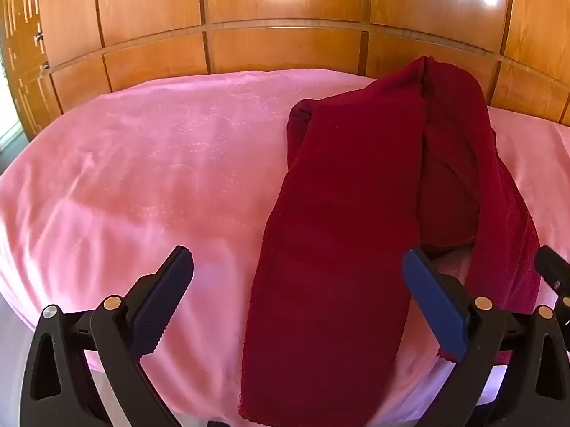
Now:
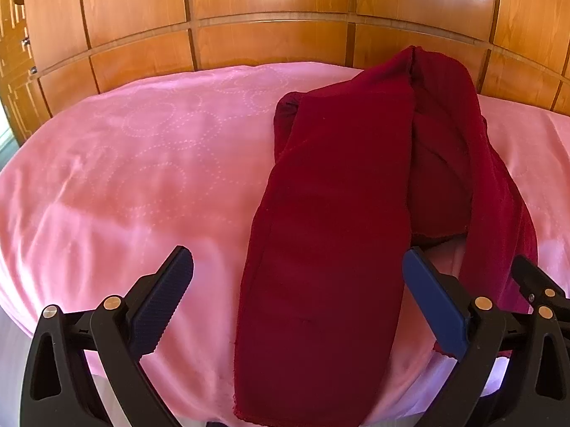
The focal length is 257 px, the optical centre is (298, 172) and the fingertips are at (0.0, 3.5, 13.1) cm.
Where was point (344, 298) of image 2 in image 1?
[354, 302]
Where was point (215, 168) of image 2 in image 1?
[228, 171]
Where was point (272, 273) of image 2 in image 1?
[284, 276]
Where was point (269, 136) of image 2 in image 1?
[282, 142]
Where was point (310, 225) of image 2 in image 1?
[322, 231]
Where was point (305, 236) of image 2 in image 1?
[317, 242]
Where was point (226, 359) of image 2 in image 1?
[234, 358]
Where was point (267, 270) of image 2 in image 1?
[279, 272]
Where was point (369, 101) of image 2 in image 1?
[382, 112]
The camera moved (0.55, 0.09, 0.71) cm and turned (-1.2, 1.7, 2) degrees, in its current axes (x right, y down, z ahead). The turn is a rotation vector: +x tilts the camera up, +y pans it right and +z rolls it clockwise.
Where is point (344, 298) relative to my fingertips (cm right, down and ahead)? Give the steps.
Same point in image 1: (354, 302)
Lens distortion: too large to triangulate
Estimated depth ≈ 16.8 cm
Right of the camera ≈ 3.4 cm
Down from the camera ≈ 9.1 cm
From the fingertips = (right, down, depth) − fingertips = (3.4, 9.1, 16.8) − (0.0, 3.5, 13.1) = (3.4, 5.6, 3.7) cm
Between the fingers? no
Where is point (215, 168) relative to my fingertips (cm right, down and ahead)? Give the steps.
Same point in image 1: (228, 171)
Lens distortion: small
With the camera's turn undone = (228, 171) rotated by (1.2, -1.7, -2) degrees = (220, 168)
Shift in x = 220 − 215 = 5 px, too small to triangulate
Estimated depth ≈ 30.6 cm
Right of the camera ≈ -10.3 cm
Down from the camera ≈ -0.5 cm
From the fingertips = (right, down, depth) − fingertips = (-10.3, -0.5, 30.6) − (0.0, 3.5, 13.1) = (-10.3, -4.0, 17.5) cm
Between the fingers? no
